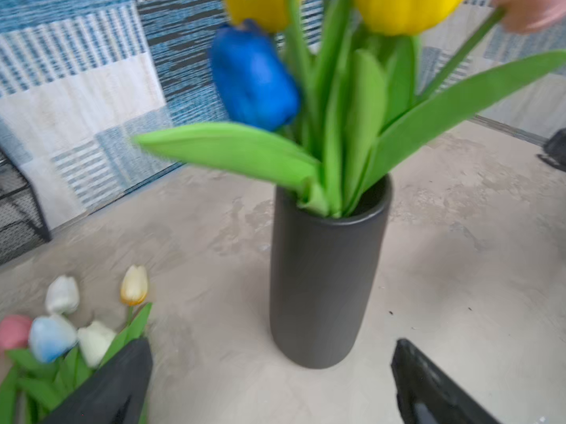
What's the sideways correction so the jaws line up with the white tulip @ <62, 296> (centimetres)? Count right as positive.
-24.4
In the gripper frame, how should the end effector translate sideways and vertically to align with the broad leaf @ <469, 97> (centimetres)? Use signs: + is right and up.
+9.1, +7.4
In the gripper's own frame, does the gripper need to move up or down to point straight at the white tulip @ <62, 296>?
down
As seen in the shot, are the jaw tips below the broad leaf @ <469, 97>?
yes
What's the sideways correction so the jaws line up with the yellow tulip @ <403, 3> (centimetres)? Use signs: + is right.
+4.2
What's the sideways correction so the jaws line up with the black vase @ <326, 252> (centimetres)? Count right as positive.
+3.6
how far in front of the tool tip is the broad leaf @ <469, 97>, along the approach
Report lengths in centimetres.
6.3
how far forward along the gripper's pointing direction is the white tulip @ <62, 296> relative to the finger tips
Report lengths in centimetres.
18.1
